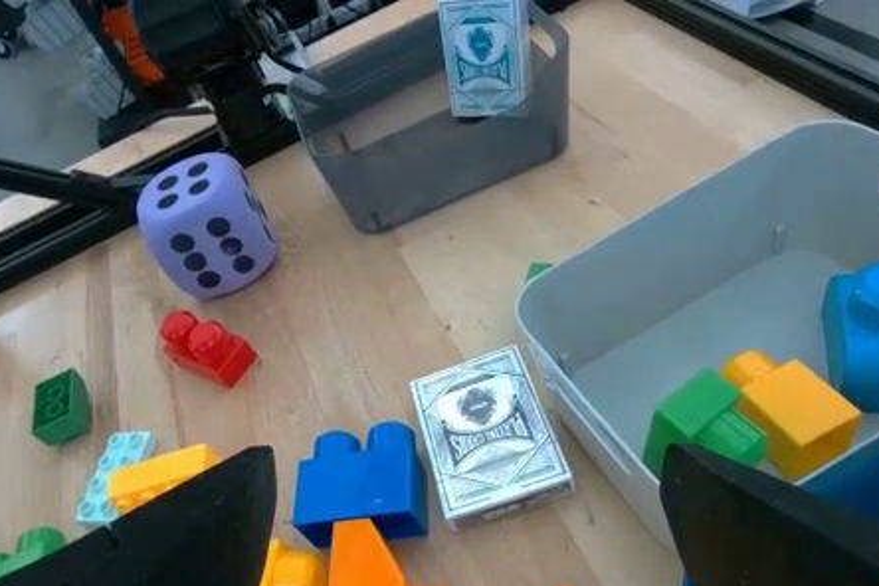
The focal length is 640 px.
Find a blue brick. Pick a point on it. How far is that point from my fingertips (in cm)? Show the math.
Where the fingertips would meet: pixel (466, 469), depth ≈ 10.9 cm
Blue brick: pixel (355, 484), depth ≈ 32.8 cm
Forward = object depth - fingertip depth = 32.8 - 10.9 = 21.9 cm
Right of the fingertips ≈ -3.6 cm
Down from the fingertips ≈ 4.5 cm
Distance = √(forward² + right² + down²) = √(21.9² + (-3.6)² + 4.5²) = 22.6 cm
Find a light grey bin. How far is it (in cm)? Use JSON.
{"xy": [693, 288], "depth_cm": 35.9}
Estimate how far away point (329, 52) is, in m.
0.697
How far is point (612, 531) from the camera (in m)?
0.305
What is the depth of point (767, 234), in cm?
35.5
